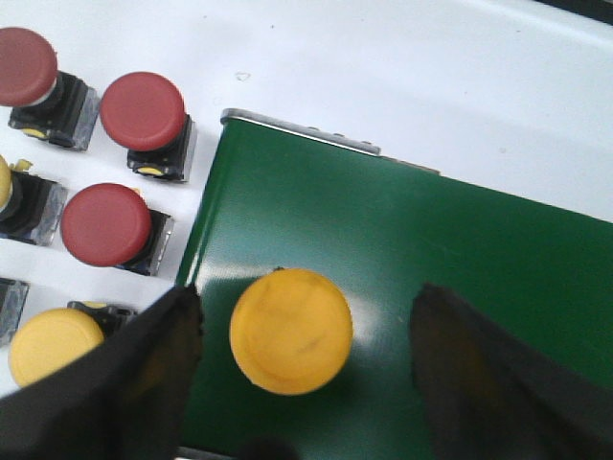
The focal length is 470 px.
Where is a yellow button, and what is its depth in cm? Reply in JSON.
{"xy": [290, 323], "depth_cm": 15.1}
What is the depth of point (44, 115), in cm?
24.3
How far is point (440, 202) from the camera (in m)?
0.232
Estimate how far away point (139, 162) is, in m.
0.249
